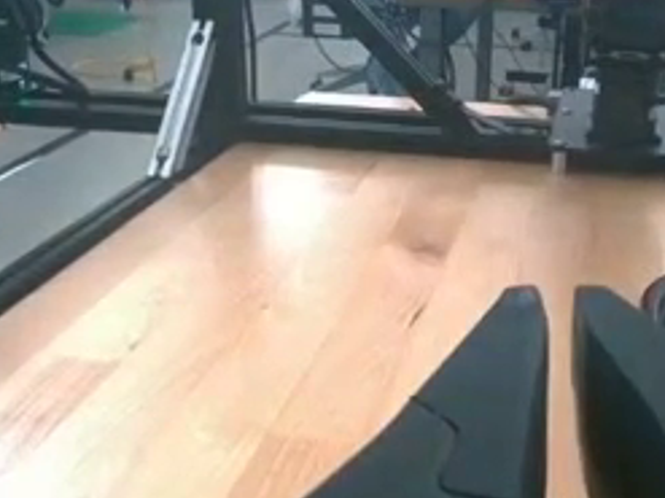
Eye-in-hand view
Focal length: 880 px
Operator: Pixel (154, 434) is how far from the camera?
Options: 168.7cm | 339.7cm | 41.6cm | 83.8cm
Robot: 41.6cm
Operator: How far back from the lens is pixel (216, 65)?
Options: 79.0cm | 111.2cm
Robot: 79.0cm
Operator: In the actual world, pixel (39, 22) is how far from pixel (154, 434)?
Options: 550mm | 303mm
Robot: 550mm
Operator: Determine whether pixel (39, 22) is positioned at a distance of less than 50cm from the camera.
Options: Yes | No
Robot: No
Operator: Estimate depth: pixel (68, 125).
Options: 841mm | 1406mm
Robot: 841mm
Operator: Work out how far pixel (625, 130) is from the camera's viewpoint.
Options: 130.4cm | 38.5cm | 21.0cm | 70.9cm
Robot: 70.9cm
